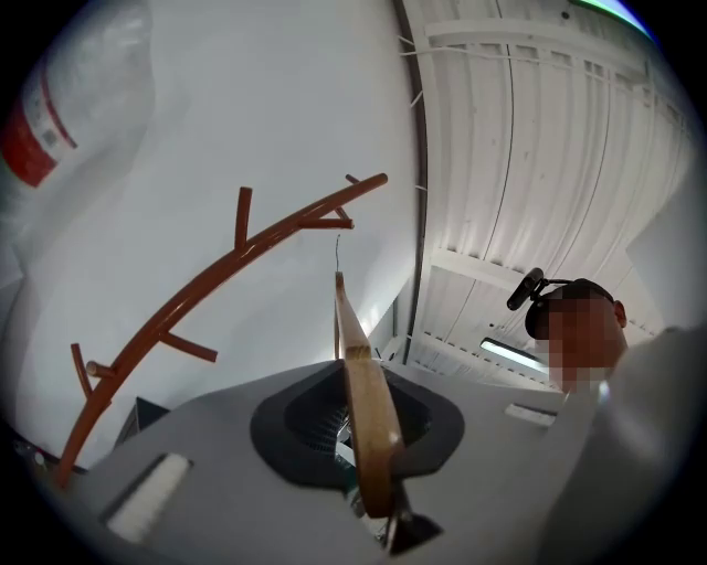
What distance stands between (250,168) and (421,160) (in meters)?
1.391

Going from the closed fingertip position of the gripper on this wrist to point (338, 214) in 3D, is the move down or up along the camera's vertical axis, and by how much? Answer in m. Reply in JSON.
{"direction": "up", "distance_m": 0.211}

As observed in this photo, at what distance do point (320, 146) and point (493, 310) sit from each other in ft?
7.715

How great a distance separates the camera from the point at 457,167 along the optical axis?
106.6cm

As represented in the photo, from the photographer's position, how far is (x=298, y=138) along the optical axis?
0.434 metres

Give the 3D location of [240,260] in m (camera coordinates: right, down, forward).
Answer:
(-0.169, -0.031, 0.224)

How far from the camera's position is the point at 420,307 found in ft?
7.483

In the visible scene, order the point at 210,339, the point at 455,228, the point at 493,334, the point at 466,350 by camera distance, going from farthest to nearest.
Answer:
the point at 466,350 → the point at 493,334 → the point at 455,228 → the point at 210,339

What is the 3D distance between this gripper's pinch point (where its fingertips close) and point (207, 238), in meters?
0.486

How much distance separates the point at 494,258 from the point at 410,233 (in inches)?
34.91

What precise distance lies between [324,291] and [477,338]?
2.581m

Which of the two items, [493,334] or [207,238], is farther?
[493,334]

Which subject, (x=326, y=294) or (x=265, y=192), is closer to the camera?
(x=265, y=192)

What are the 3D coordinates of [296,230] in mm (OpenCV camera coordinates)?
(-98, -90, 279)

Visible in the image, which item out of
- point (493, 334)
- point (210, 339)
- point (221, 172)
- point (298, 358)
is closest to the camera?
point (221, 172)

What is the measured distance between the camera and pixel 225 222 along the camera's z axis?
1.236ft

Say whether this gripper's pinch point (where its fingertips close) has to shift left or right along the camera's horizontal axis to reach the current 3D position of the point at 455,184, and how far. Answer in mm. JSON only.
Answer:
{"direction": "right", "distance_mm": 871}

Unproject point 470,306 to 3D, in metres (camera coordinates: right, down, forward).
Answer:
(1.525, 0.324, 1.893)

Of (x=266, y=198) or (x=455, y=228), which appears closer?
(x=266, y=198)

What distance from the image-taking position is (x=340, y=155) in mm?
587

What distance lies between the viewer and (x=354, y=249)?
0.877 m

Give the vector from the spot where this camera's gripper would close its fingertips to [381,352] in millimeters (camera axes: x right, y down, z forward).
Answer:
(524, 1237, 2746)

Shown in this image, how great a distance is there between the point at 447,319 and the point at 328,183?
2.510m

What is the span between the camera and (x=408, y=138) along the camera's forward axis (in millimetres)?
923

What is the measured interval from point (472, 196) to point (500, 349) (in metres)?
1.744

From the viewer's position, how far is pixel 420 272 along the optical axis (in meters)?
1.947

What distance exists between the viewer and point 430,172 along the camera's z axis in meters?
1.138
